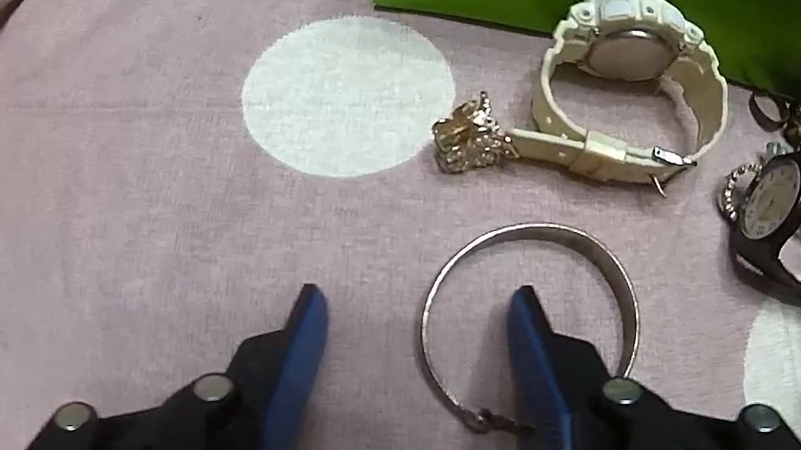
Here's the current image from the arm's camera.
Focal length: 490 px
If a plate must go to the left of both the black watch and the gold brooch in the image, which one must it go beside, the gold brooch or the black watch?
the gold brooch

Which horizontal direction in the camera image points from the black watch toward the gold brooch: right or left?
left

